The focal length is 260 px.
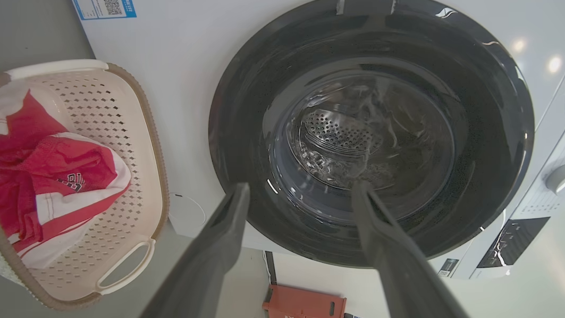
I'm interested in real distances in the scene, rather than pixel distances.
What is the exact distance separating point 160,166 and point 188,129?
8.6 cm

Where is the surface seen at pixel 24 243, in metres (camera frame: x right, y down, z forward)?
(-0.343, 0.112, 0.349)

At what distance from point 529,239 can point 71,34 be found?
0.949m

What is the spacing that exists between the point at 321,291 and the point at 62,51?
1775mm

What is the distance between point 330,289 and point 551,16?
1.716 metres

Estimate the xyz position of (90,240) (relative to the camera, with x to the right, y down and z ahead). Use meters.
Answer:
(-0.332, 0.140, 0.458)

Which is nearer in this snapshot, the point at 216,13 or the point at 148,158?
the point at 216,13

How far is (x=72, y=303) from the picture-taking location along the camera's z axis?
1.180 ft

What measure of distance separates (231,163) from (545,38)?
48.8cm

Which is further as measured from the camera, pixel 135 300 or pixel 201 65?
pixel 135 300

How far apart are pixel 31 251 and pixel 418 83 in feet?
1.887

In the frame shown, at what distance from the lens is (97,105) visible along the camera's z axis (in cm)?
43.0

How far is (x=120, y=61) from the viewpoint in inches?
18.27

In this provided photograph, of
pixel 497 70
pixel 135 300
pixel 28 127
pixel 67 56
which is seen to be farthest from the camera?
pixel 135 300

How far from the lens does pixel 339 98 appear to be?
0.405 m

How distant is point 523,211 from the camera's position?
43.2cm

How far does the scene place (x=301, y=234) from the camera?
537 mm

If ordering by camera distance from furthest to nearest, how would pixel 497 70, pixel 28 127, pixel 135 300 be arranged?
pixel 135 300
pixel 28 127
pixel 497 70

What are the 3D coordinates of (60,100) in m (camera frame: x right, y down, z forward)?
(-0.346, -0.091, 0.423)

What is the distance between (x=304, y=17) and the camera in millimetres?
330

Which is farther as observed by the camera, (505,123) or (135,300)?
(135,300)

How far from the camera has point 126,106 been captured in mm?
434

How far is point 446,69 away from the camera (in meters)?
0.312
